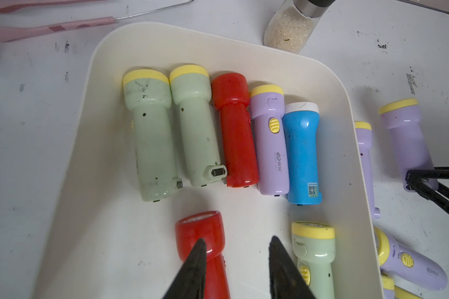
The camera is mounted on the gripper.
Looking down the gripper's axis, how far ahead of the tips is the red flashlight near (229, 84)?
6.0 inches
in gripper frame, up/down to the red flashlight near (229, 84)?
up 1.7 inches
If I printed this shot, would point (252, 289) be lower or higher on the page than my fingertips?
lower
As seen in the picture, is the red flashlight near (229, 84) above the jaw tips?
yes
